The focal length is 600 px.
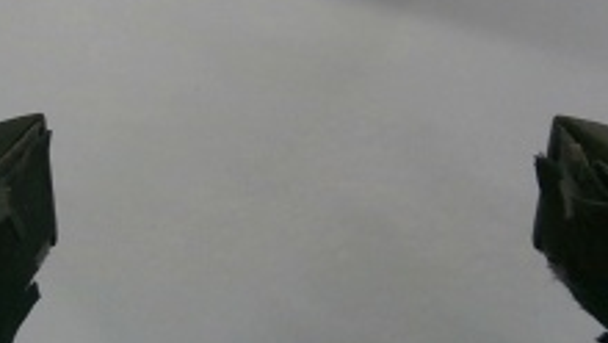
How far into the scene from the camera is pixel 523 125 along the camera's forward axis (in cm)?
19.3

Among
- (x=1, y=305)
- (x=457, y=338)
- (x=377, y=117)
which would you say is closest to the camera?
(x=1, y=305)

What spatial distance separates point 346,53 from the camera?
20.8cm

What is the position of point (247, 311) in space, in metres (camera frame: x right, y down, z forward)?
(-0.016, 0.037, 0.164)

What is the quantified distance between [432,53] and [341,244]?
0.077 metres

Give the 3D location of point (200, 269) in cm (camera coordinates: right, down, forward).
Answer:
(-2.9, 2.7, 17.0)

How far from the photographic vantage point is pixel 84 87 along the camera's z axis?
20.2 centimetres

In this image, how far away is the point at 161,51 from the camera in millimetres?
210

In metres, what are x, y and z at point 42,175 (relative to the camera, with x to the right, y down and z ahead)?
(-0.039, 0.001, 0.088)

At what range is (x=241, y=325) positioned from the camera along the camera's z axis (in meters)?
0.163

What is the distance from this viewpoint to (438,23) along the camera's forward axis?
0.703 ft

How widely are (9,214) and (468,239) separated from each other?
13.0 cm

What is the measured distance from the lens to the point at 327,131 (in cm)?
19.3

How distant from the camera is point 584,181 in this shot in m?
0.087

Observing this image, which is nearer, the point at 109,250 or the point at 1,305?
the point at 1,305

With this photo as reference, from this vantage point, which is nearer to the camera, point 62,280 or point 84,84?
point 62,280

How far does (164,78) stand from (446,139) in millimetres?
95

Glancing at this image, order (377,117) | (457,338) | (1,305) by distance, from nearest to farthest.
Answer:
(1,305) < (457,338) < (377,117)

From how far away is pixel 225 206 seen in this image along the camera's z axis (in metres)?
0.180

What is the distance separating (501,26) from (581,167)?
0.139 m

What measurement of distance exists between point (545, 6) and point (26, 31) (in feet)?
0.626

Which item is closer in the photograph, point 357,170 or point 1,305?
point 1,305
